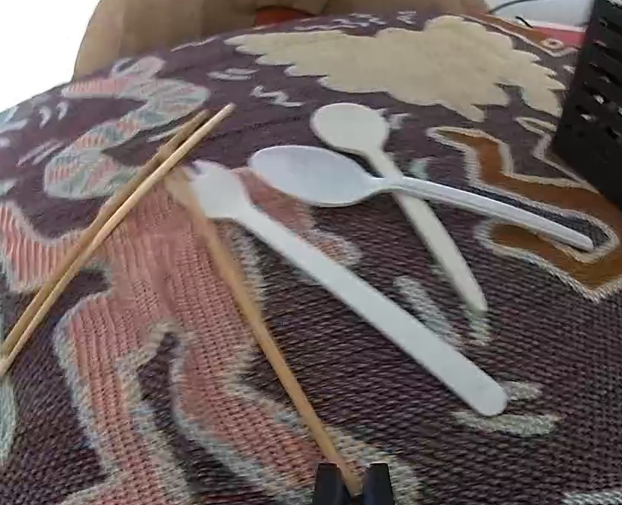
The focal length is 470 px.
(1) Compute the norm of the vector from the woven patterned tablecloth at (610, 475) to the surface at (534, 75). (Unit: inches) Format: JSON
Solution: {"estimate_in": 13.0}
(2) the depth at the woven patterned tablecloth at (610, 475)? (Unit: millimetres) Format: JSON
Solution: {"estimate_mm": 109}
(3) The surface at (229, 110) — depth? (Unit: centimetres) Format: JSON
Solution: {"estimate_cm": 28.5}
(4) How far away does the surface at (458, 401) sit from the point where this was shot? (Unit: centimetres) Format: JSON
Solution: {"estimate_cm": 13.4}
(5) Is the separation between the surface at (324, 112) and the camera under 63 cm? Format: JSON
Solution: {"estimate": true}
